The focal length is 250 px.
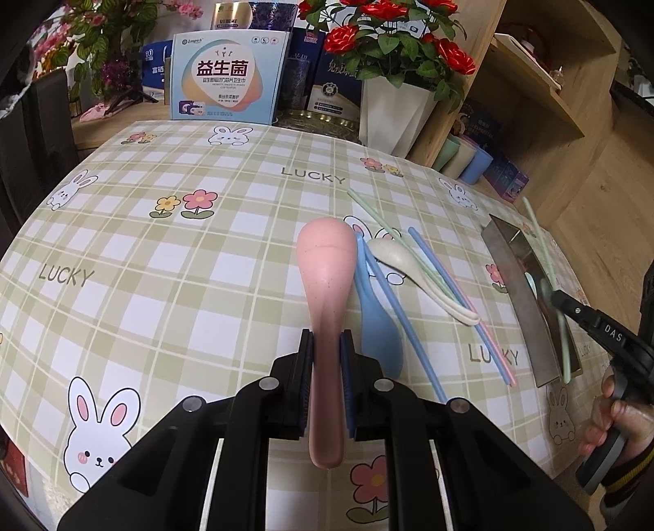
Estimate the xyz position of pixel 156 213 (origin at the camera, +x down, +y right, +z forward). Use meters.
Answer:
(-0.064, -0.186, 0.227)

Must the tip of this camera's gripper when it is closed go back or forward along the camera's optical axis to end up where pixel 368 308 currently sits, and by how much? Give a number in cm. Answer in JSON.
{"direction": "forward", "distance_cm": 7.5}

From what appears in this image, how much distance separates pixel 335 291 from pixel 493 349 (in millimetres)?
208

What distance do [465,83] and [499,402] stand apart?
523 mm

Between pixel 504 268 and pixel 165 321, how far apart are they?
1.363ft

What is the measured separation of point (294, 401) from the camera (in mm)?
70

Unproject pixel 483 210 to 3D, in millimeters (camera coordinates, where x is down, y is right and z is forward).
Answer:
(-130, 336, 448)

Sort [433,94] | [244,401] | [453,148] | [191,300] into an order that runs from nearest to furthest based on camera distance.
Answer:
[244,401] → [191,300] → [433,94] → [453,148]

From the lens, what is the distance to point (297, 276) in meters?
0.222

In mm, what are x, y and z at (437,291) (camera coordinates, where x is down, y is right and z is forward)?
(21, 118, 245)

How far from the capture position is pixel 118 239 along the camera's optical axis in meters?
0.193

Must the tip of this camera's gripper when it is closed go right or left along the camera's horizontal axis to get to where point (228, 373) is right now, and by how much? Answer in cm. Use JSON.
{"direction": "left", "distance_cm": 6.7}

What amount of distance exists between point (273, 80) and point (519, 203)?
2.584 ft

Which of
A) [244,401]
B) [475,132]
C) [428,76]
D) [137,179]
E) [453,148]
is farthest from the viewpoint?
[475,132]

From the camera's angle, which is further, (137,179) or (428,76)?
(428,76)

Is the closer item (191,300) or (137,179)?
(191,300)

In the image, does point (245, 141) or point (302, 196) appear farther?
point (245, 141)

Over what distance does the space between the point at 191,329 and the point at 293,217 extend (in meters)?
0.161

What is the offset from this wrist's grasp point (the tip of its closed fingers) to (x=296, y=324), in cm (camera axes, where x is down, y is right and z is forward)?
(0.7, -2.2, 6.2)

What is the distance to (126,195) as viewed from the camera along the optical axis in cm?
23.2

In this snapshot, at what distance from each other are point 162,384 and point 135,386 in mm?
23

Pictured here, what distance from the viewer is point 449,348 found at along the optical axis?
21.1cm

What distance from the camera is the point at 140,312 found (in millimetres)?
160

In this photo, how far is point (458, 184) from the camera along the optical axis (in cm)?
49.2

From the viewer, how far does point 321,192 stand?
0.315m

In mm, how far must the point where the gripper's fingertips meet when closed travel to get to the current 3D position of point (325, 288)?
26

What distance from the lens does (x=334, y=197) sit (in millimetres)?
314
